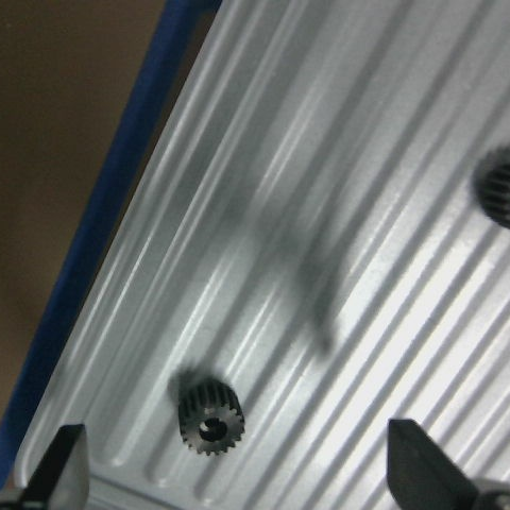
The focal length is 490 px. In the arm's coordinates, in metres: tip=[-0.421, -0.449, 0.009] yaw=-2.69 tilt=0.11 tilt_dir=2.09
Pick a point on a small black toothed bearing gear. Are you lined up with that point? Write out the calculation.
Small black toothed bearing gear: at (508, 186)
Where the gripper would land: (233, 429)
Error right in the image ≈ 0.079 m
Error up in the image ≈ 0.078 m
Image right, in the arm's axes = (cos(yaw), sin(yaw)) = (cos(-2.69), sin(-2.69)) = (-0.900, -0.436)
Image up, in the arm's axes = (-sin(yaw), cos(yaw)) = (0.436, -0.900)
Move = error right × image right + error up × image up = 0.079 × (-0.900, -0.436) + 0.078 × (0.436, -0.900) = (-0.037, -0.105) m
Goal = tip + move = (-0.421, -0.449) + (-0.037, -0.105) = (-0.458, -0.554) m
Length of the move = √((-0.037)² + (-0.105)²) = 0.111 m
Lined up (within 0.02 m)? 0.111 ≥ 0.02, so no
